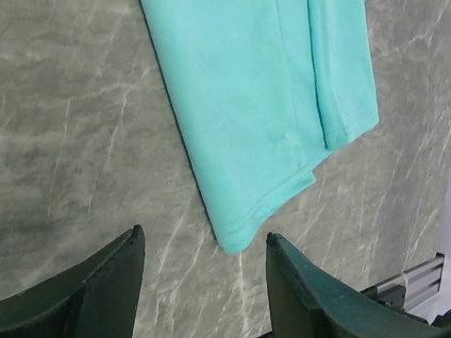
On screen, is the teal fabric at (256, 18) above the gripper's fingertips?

yes

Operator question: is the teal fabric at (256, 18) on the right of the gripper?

yes

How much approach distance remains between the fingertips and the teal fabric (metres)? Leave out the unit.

0.202

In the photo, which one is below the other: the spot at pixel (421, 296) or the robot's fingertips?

the spot at pixel (421, 296)

